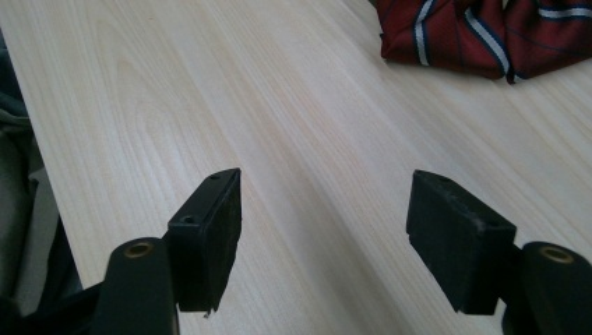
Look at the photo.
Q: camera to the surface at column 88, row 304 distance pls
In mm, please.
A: 60
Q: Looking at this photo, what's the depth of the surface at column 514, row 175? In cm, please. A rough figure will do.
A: 16
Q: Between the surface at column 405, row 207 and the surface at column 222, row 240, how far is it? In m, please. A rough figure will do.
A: 0.11
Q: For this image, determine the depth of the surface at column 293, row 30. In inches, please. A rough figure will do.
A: 8
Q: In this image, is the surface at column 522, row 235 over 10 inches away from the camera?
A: No
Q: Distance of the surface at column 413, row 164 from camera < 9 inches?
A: Yes
